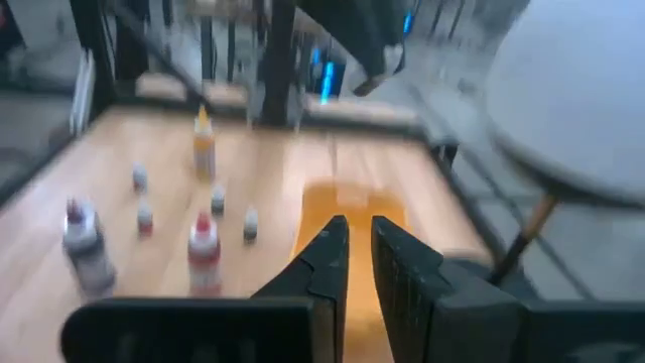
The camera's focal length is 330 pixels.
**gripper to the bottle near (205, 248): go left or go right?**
Left.

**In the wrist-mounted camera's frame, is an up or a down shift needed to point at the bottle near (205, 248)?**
Down.

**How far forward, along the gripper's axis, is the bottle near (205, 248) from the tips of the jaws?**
18.9cm.

